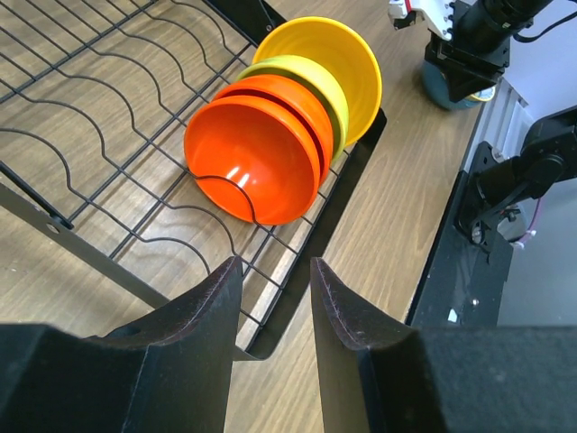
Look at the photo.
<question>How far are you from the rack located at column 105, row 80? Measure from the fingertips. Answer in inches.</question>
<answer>Around 10.7 in, I'd say.</answer>
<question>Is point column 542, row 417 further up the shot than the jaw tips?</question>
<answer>No.</answer>
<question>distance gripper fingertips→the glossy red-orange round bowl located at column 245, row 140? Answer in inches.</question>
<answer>6.5 in from the fingertips.</answer>
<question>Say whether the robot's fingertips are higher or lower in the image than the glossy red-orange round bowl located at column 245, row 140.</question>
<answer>In the image, the robot's fingertips appear lower than the glossy red-orange round bowl located at column 245, row 140.</answer>
